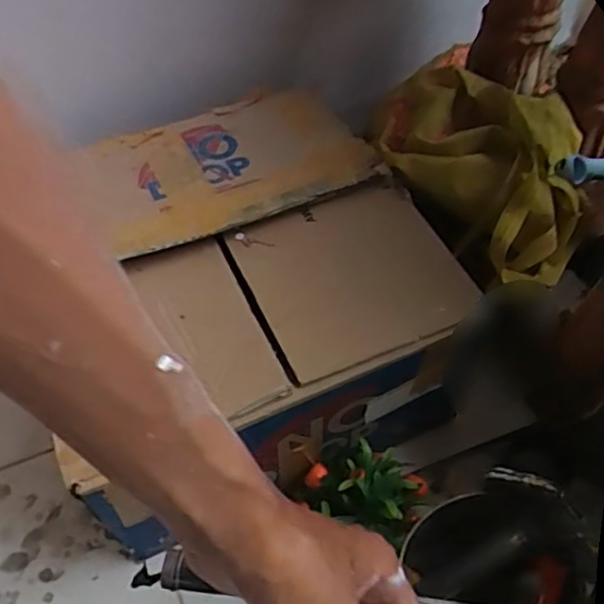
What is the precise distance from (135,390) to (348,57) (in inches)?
37.82

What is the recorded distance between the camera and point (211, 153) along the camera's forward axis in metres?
0.718

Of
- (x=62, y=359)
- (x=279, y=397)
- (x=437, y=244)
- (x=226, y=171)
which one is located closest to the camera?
(x=62, y=359)

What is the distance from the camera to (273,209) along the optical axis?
2.123 feet

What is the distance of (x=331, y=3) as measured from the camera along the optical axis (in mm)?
929

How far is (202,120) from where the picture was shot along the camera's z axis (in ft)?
2.455

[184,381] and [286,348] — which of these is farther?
[286,348]

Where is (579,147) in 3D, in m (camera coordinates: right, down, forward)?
(0.317, -0.177, 0.736)

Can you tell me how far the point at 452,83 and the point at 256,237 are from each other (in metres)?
0.328

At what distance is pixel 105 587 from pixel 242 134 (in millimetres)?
501

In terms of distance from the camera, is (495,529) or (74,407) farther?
(495,529)

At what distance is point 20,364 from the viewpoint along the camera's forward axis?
0.723ft

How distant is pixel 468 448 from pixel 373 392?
0.200 metres

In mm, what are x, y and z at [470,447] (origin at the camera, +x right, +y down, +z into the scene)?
(189, 163, 720)

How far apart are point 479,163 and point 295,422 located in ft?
1.212

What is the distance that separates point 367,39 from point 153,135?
0.473 meters

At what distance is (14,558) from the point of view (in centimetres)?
66.6

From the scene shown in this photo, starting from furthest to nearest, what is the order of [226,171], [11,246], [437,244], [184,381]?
[226,171] > [437,244] > [184,381] > [11,246]

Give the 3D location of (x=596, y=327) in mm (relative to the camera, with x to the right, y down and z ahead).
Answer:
(288, 25, 630)

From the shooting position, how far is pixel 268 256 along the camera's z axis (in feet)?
2.105

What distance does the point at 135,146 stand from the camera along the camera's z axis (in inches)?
28.14

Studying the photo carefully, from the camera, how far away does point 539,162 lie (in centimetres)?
72.3

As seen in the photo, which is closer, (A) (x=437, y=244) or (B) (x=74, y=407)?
(B) (x=74, y=407)
